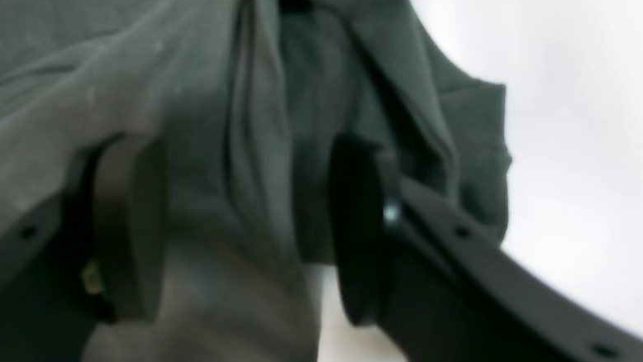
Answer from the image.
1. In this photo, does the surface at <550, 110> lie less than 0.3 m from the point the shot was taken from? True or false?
true
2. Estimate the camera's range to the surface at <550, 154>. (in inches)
Somewhere near 6.0 in.
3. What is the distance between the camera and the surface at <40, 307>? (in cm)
The camera is 6.8 cm from the surface at <40, 307>.
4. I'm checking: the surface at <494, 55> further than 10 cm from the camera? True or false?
true
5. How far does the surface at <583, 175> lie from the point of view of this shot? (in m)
Close to 0.151 m.
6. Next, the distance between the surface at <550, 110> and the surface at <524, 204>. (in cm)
That's roughly 3.0 cm.
